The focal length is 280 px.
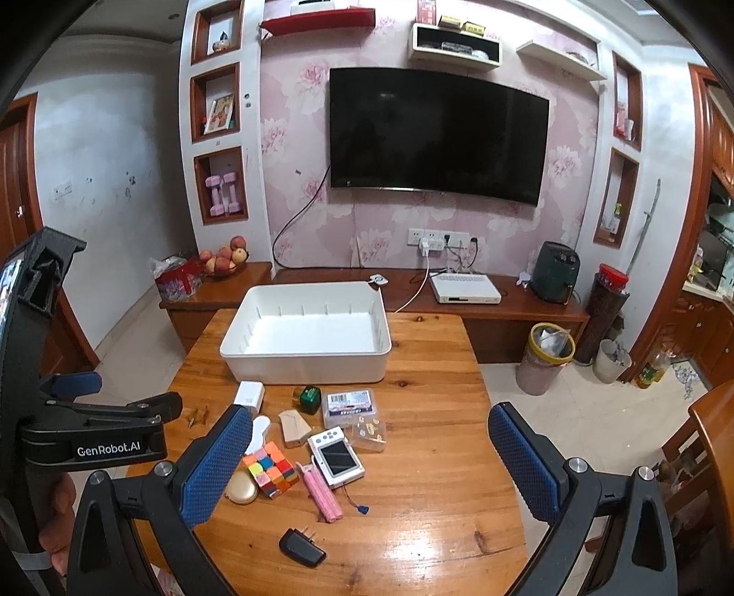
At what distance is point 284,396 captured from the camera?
1.596 ft

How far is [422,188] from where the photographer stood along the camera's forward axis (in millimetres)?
1203

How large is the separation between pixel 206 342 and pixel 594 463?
1.596 meters

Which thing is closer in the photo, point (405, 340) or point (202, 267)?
point (405, 340)

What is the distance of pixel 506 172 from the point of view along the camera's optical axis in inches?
44.03

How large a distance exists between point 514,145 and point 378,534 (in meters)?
1.505

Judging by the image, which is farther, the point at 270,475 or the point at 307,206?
the point at 307,206

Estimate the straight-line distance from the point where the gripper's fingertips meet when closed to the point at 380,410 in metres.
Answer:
0.359

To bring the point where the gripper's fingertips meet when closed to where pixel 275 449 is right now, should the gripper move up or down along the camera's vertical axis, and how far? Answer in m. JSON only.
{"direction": "down", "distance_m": 0.136}

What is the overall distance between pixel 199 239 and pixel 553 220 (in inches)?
78.07

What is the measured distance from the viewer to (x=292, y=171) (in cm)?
120.6

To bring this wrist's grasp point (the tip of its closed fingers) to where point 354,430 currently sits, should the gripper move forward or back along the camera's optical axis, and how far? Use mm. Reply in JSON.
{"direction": "forward", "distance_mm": 264}

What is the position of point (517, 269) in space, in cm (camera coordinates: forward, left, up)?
(150.4, -86.7, 32.2)

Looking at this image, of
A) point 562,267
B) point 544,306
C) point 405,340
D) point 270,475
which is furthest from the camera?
point 544,306

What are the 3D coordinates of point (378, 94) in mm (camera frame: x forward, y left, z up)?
(928, -30, 996)

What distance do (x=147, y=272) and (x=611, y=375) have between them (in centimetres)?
357.5

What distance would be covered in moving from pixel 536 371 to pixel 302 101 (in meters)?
1.695

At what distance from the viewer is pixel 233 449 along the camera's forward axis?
3.66 inches

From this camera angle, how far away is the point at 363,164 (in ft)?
3.747

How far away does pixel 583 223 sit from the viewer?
123.6 cm

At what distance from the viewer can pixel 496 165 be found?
1.103 meters

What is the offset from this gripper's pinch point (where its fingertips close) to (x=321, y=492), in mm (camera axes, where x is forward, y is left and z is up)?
(201, 69, -192)

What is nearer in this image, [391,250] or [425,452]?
[425,452]

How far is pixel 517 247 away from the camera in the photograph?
1422 mm

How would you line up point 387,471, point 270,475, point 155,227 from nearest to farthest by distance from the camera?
1. point 270,475
2. point 387,471
3. point 155,227

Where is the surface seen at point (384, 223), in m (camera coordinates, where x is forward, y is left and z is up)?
(1.378, -0.066, 0.508)

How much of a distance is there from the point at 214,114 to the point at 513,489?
1.727 meters
